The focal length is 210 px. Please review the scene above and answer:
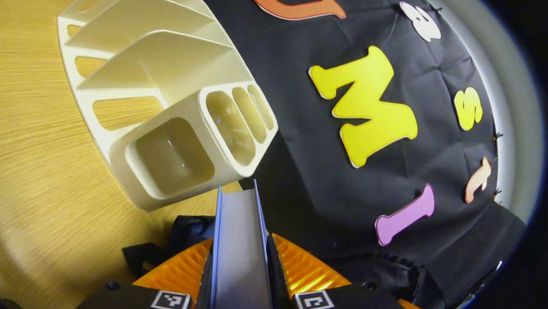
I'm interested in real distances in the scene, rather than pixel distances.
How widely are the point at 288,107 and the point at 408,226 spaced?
0.61 metres

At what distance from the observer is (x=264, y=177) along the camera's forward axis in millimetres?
574

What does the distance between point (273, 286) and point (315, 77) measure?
1.832 feet

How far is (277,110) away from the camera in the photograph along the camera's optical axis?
536mm

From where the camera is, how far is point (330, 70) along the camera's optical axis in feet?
1.73

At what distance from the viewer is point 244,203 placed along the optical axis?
152mm

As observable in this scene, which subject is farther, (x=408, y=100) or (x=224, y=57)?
(x=408, y=100)

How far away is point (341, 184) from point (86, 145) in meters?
0.60

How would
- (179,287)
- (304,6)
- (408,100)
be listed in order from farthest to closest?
(408,100)
(304,6)
(179,287)

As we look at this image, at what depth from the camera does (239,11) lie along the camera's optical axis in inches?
18.21

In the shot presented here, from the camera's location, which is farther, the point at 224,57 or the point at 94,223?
the point at 224,57

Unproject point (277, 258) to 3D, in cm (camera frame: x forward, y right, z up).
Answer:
(10.5, 0.4, -6.9)

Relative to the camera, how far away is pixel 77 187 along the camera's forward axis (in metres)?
0.12

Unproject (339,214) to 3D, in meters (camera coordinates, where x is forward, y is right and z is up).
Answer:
(0.595, 0.209, -0.212)

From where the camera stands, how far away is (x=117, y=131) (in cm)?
19.6

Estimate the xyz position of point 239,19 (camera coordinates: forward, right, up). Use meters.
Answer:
(0.469, -0.084, 0.451)

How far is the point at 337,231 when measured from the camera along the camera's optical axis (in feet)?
1.99

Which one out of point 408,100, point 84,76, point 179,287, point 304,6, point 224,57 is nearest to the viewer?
point 179,287

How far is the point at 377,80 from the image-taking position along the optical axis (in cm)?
53.8

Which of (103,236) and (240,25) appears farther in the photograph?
(240,25)

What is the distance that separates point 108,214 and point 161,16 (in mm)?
308

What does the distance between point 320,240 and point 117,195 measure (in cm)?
61.9

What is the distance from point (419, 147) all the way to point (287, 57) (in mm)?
542
